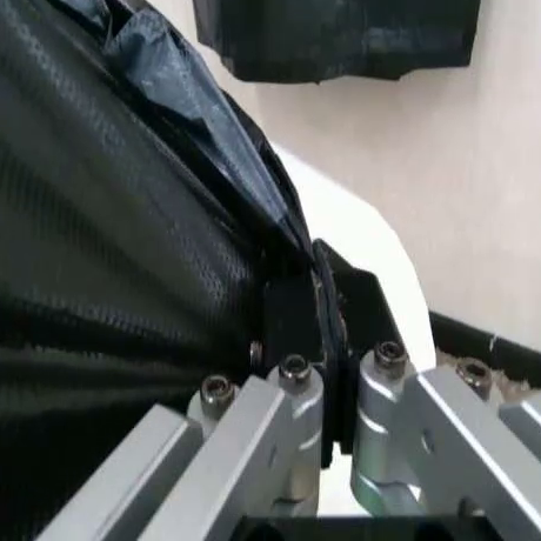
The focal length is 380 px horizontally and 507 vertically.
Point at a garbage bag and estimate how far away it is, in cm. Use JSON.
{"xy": [279, 28], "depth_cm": 34.5}
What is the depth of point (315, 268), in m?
0.13
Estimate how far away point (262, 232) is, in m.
0.13
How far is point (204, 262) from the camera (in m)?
0.12
